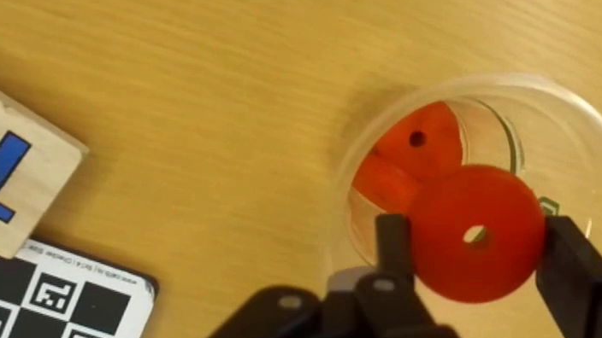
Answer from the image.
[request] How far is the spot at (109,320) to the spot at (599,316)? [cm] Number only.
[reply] 21
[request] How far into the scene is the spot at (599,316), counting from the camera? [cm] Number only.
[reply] 13
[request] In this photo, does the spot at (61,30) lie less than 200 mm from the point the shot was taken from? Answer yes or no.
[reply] no
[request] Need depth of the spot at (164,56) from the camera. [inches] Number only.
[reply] 10
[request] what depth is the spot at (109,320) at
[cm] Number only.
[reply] 28
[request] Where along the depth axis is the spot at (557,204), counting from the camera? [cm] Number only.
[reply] 29
